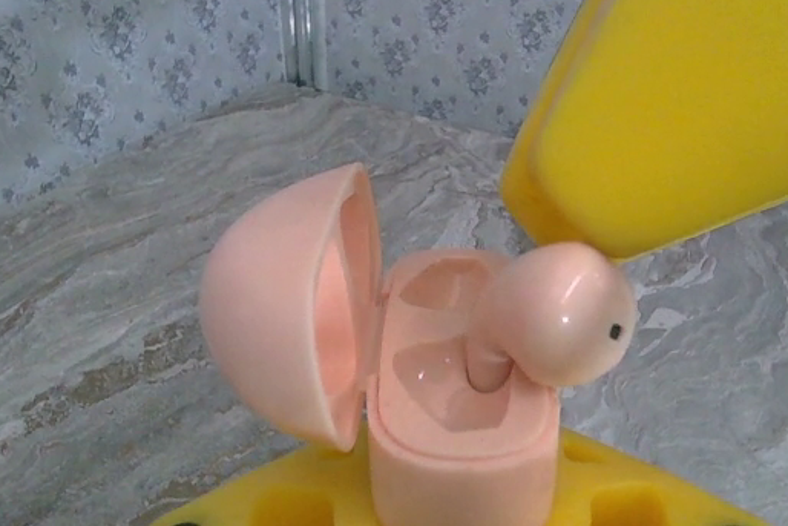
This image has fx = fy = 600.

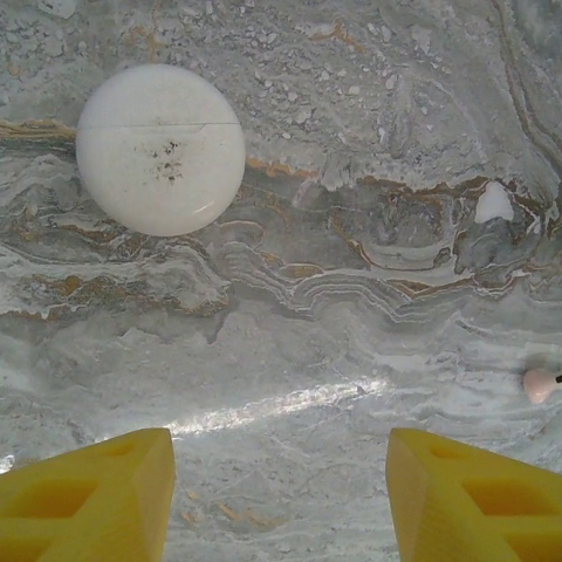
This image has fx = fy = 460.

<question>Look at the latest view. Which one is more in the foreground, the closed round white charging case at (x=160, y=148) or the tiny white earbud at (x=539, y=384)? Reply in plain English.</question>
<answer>In the depth comparison of the closed round white charging case at (x=160, y=148) and the tiny white earbud at (x=539, y=384), the closer one is the closed round white charging case.</answer>
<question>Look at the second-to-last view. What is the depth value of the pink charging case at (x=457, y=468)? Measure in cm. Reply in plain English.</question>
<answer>The pink charging case at (x=457, y=468) is at a depth of 5.6 centimeters.</answer>
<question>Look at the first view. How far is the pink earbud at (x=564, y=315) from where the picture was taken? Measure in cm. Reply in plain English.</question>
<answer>The camera sees the pink earbud at (x=564, y=315) at a depth of 5.6 centimeters.</answer>
